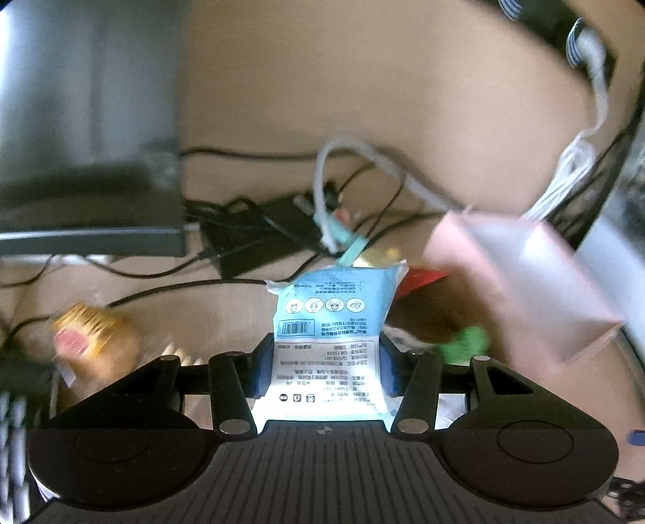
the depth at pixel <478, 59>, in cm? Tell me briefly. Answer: The distance from the camera to pixel <478, 59> is 23.8 cm.
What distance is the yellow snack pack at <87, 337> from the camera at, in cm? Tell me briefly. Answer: The depth of the yellow snack pack at <87, 337> is 16.7 cm.
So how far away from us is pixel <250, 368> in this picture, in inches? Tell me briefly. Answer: The camera sees pixel <250, 368> at a depth of 3.9 in.
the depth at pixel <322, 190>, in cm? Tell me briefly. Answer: Relative to the camera, pixel <322, 190> sits at a depth of 34.0 cm.
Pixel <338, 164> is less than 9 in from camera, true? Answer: No
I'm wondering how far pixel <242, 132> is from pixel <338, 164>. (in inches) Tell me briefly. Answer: The distance of pixel <338, 164> from pixel <242, 132> is about 4.3 in.
